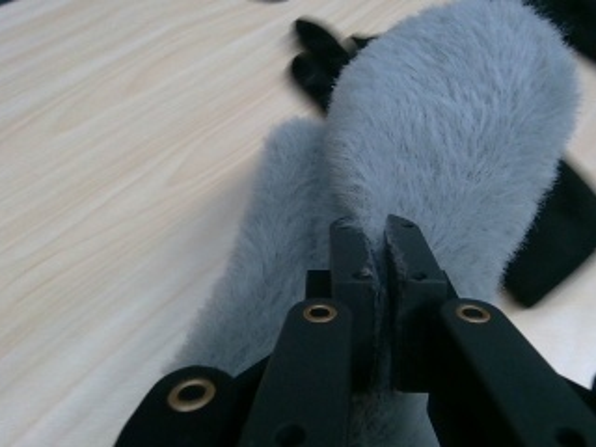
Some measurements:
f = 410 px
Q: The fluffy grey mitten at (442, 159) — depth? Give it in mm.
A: ~120 millimeters
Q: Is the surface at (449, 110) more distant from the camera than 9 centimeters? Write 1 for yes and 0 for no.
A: 1
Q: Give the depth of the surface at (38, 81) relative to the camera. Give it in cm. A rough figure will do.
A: ~24 centimeters
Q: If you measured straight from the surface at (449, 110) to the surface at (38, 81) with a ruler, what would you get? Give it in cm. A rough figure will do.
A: ~23 centimeters
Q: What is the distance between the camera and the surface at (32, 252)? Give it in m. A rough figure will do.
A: ~0.19 meters
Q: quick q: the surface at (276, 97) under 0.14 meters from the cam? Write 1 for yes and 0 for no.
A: 0
